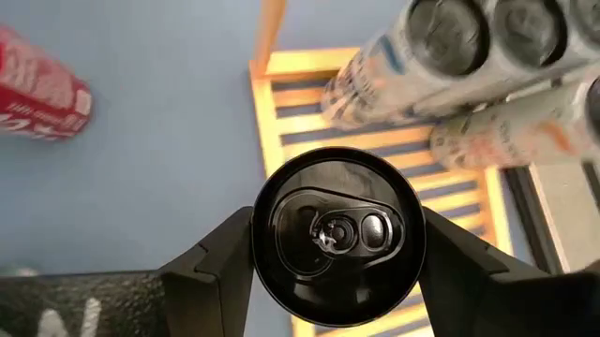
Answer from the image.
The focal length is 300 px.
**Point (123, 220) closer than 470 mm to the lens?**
Yes

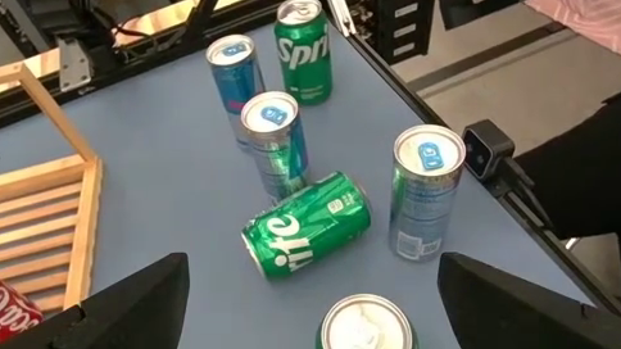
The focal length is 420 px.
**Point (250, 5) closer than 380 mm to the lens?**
No

